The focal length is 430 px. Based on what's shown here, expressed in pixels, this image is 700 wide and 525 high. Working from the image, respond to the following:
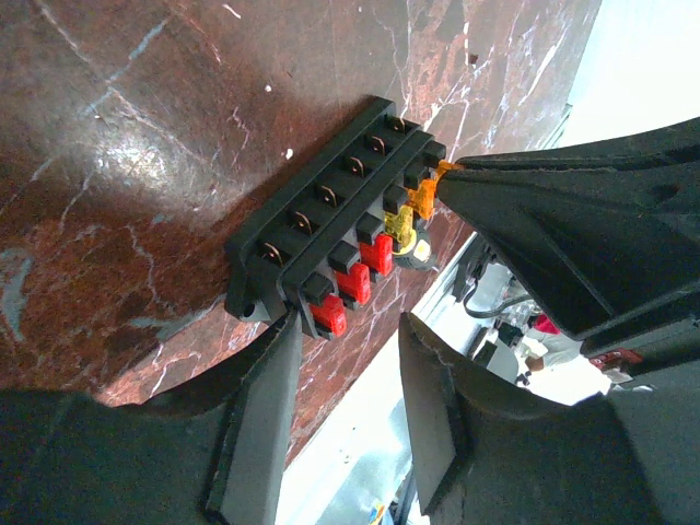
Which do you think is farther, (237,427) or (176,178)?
(176,178)

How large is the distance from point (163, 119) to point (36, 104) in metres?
0.027

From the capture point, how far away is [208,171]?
118 millimetres

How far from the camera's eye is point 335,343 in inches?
9.80

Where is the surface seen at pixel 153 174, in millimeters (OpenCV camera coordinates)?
(-49, -22, 104)

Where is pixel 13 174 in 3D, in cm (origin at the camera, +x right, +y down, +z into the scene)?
(-6.4, -1.7, 8.0)

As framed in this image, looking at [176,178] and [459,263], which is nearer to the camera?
[176,178]

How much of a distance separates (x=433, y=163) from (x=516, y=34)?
0.189m

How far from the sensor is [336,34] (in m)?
0.139

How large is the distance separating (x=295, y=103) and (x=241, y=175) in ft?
0.098

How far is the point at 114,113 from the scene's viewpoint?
0.090 metres

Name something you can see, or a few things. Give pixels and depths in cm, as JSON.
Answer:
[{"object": "black rectangular plastic fuse box", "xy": [328, 186], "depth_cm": 15.1}]

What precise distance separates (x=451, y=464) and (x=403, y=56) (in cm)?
16.1

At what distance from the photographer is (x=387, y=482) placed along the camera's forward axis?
596 mm

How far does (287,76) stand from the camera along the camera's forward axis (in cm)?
12.8

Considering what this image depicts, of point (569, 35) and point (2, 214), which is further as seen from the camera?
point (569, 35)

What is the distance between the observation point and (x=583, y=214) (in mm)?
137

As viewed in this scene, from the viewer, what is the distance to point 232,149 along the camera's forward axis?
122 millimetres
